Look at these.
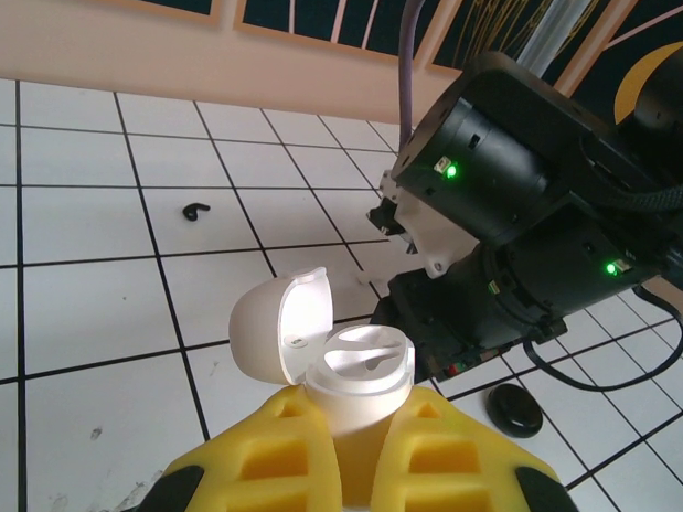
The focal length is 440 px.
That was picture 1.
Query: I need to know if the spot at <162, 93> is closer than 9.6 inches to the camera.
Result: No.
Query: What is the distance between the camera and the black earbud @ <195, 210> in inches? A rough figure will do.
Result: 17
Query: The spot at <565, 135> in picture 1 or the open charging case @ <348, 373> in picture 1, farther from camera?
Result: spot at <565, 135> in picture 1
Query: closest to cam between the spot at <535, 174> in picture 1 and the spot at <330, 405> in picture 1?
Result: spot at <330, 405> in picture 1
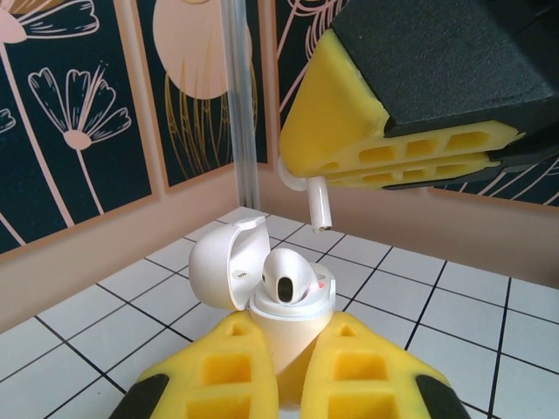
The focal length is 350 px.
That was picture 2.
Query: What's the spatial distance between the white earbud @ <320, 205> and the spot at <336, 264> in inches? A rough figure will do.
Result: 21
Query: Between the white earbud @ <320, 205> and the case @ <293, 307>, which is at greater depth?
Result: white earbud
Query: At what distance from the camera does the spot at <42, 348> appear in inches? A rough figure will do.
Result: 19
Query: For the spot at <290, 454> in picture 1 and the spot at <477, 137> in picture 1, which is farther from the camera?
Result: spot at <477, 137> in picture 1
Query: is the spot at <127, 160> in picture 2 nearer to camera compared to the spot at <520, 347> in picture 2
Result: No.
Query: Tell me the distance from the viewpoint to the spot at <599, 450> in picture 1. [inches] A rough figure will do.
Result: 16
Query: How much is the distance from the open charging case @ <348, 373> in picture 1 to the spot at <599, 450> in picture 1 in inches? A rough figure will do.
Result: 17
